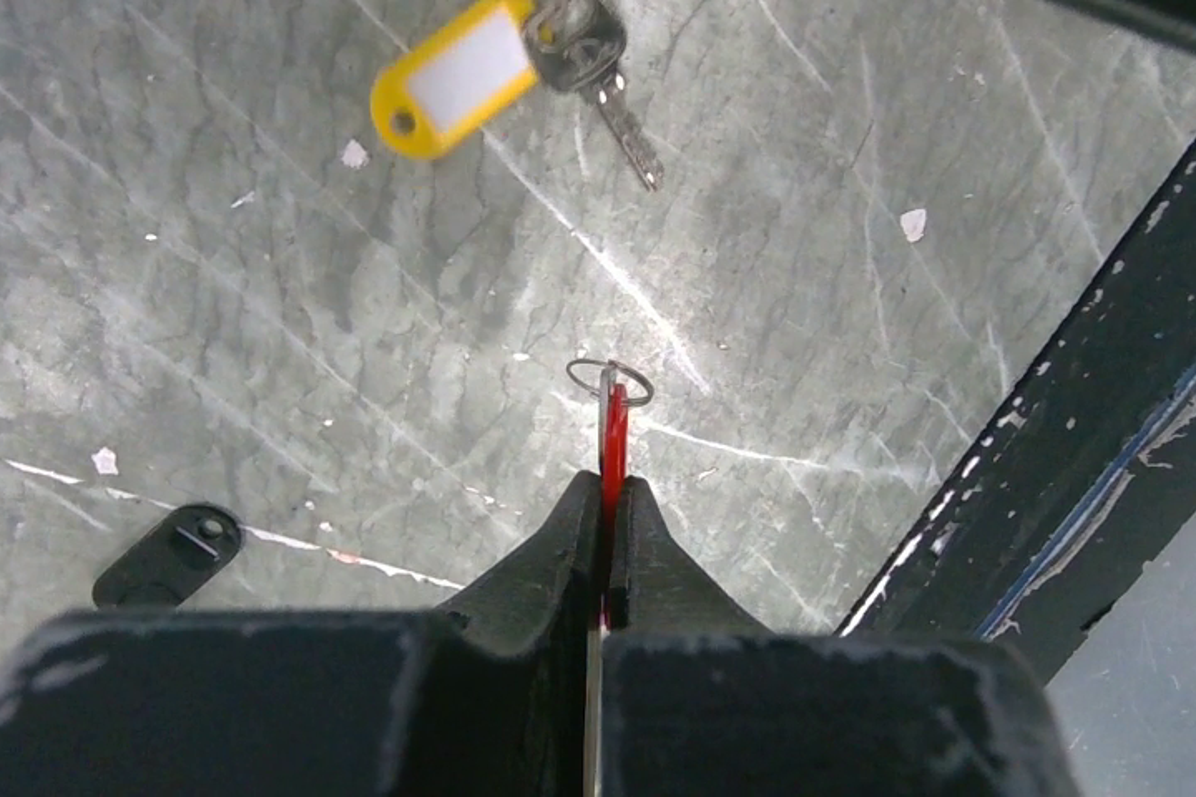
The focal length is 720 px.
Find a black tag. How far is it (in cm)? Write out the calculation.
Location: (168, 557)
Edges: (144, 536), (193, 593)
Apparent span = √((193 − 144)² + (593 − 536)²) = 75 px
True span ≈ 2.2 cm
Depth = focal length × true span / apparent span = 720 × 2.2 / 75 = 21.1 cm
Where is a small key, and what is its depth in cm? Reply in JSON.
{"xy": [617, 117], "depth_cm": 18.7}
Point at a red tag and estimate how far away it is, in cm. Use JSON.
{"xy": [613, 445], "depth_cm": 12.8}
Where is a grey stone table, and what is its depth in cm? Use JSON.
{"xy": [276, 299], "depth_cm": 18.9}
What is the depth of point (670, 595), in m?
0.085
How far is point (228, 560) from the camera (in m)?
0.215
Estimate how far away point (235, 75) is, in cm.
16.6
